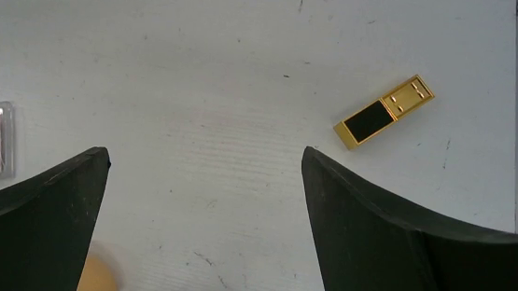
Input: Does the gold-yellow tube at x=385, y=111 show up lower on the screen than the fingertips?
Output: No.
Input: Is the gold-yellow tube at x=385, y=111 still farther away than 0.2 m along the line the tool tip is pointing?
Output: No.
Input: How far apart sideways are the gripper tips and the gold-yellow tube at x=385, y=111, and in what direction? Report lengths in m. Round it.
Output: It comes to 0.13 m to the right.
